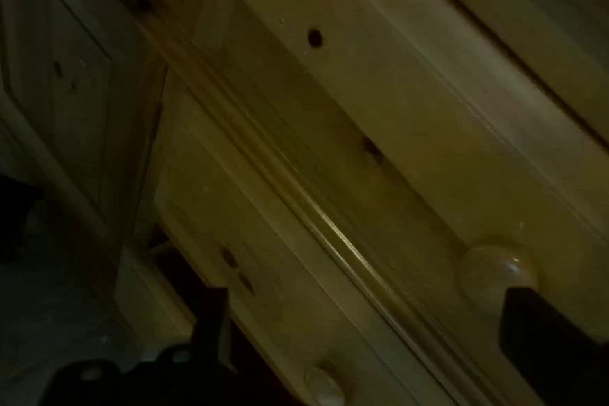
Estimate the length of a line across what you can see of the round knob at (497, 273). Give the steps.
Actual size: about 4.2 cm
Endpoints: (464, 295), (525, 255)
Size in pixels = sqrt((525 - 464)^2 + (295 - 255)^2) = 73 px
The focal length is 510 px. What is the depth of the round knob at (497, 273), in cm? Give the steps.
Depth = focal length * actual size / size in pixels = 510 * 4.2 / 73 = 29.3 cm
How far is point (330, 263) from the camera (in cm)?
38.9
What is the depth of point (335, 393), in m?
0.46
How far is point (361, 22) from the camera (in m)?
0.28
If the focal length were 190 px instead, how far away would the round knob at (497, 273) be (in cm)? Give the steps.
Depth = focal length * actual size / size in pixels = 190 * 4.2 / 73 = 10.9 cm
